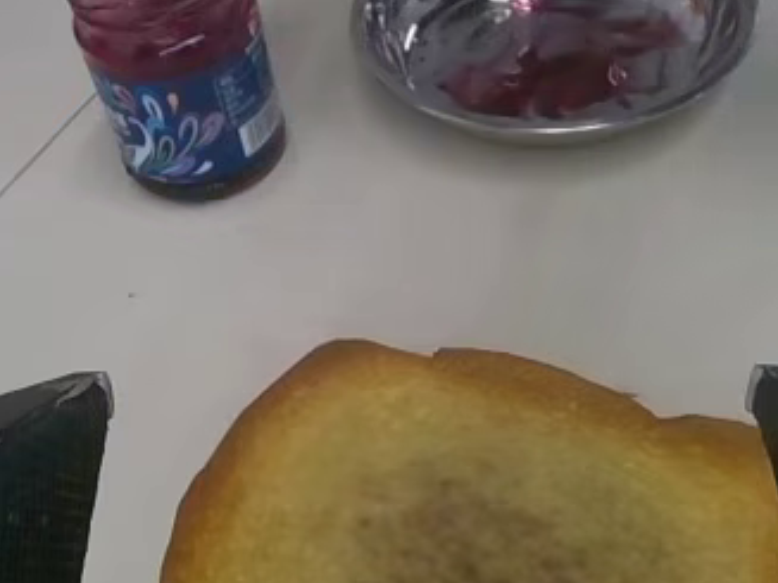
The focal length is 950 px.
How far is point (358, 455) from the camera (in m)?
0.230
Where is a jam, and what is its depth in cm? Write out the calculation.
Pixel: (174, 51)
Endpoints: (90, 73), (260, 36)
Size in pixels = sqrt((260 - 90)^2 + (73 - 36)^2) = 174 px
Actual size: about 5.3 cm
Distance from the camera = focal length * actual size / size in pixels = 950 * 5.3 / 174 = 28.9 cm
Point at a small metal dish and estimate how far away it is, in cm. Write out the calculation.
Pixel: (560, 22)
Endpoints: (353, 23), (753, 23)
Size in pixels = 753 - 353 = 400 px
Actual size: about 13.7 cm
Distance from the camera = focal length * actual size / size in pixels = 950 * 13.7 / 400 = 32.5 cm
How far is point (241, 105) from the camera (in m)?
0.298
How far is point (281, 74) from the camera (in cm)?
36.1
